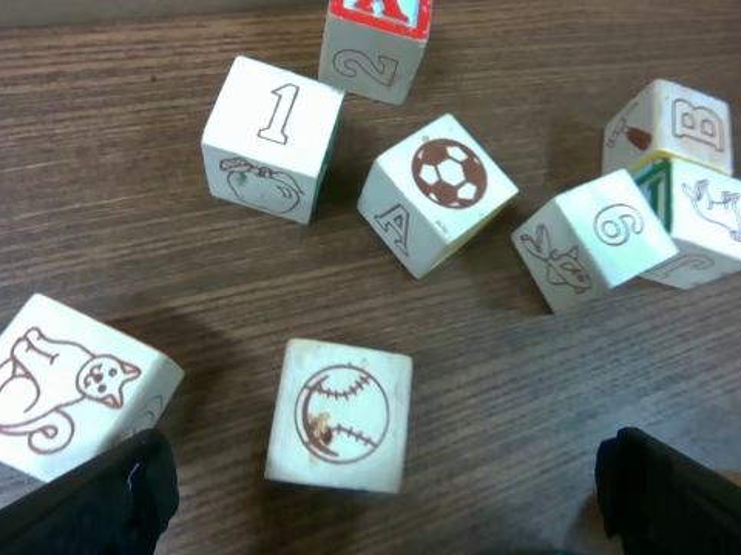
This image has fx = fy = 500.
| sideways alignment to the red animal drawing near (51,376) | 6.7 centimeters to the left |
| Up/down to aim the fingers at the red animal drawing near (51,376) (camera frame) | up |
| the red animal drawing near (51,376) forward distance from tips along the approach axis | 0.9 centimeters |
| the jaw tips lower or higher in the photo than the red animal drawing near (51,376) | lower |
